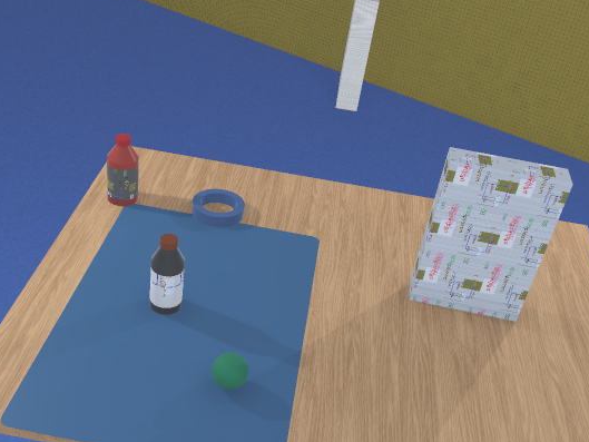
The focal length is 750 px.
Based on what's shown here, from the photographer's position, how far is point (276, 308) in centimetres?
133.5

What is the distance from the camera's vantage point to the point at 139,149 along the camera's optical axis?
1.740 m

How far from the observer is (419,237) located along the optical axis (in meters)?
1.596

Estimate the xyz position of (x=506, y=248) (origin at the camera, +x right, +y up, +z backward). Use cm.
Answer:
(36.8, -4.9, -132.3)

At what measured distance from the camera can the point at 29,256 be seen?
110.48 inches

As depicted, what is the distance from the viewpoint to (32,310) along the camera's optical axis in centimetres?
124.0

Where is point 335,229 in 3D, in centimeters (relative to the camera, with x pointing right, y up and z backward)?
(8.6, -1.9, -157.5)

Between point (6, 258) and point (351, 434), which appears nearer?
point (351, 434)

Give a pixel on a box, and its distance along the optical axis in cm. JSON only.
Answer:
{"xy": [488, 233], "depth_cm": 131.1}

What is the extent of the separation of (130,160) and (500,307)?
0.764m

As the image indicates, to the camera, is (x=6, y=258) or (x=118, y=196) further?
(x=6, y=258)

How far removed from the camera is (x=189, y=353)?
121.0 centimetres

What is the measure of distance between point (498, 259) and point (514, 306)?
0.109 m

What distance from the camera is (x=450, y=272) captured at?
136.5 centimetres

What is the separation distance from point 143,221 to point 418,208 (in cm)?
61.3

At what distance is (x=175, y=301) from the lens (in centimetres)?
127.1

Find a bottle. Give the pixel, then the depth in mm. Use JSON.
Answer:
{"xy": [123, 173], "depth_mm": 1492}

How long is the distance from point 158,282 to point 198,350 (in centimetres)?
13.2

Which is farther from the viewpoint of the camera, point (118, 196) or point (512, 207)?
point (118, 196)
